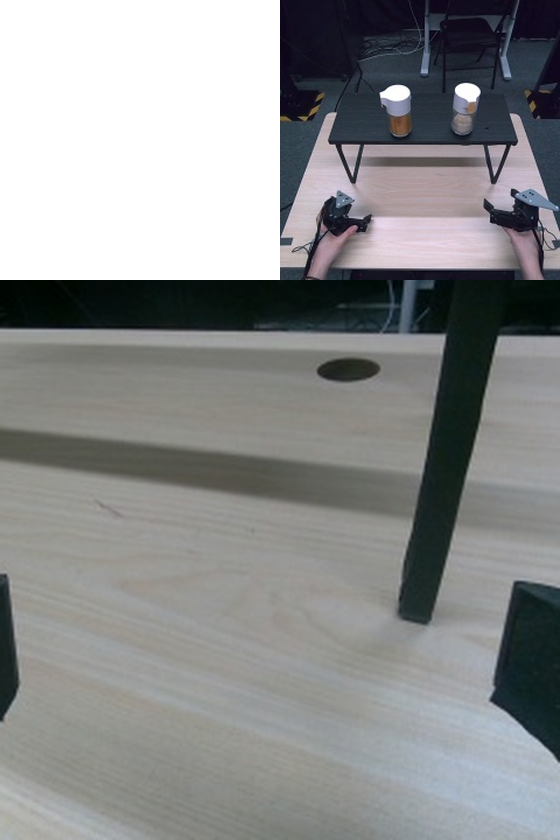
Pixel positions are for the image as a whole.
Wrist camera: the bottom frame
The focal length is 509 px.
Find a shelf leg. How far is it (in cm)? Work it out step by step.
Pixel: (442, 456)
Edges: (428, 445), (469, 453)
Apparent size = √((469 − 428)² + (453 − 445)²) = 42 px
Real size ≈ 1.2 cm
Depth = focal length × real size ÷ apparent size = 509 × 1.2 ÷ 42 = 14.5 cm
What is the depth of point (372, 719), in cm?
17.8
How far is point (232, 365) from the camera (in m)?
0.43
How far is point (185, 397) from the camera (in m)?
0.39
